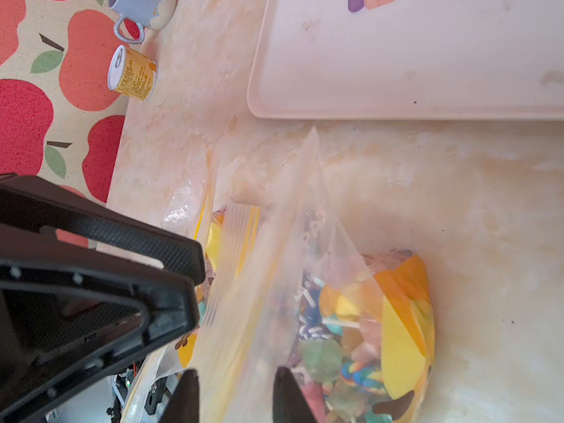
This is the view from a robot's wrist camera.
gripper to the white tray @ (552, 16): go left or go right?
Right.

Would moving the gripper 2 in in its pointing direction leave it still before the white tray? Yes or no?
Yes.

